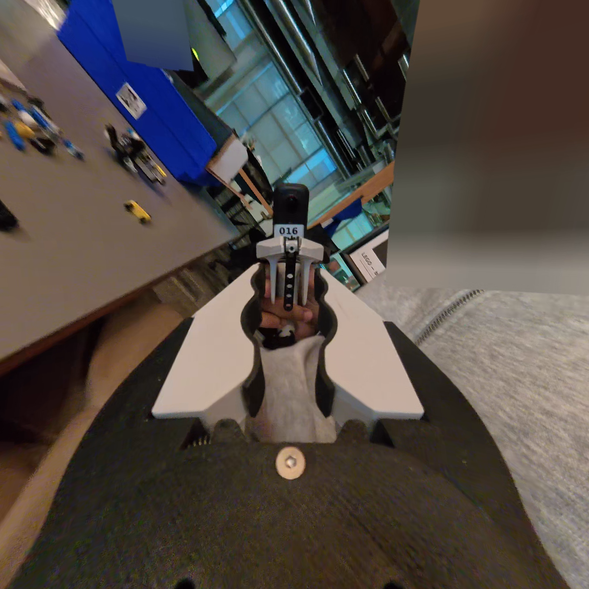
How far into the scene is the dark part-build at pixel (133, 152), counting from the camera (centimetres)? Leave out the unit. 32.7
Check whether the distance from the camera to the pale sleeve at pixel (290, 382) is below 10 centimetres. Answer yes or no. no
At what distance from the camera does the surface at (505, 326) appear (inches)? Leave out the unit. 6.9
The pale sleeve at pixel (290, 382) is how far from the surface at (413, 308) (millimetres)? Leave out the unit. 142
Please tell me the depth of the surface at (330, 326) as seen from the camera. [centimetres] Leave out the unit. 10.0
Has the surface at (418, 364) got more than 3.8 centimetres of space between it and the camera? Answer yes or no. yes
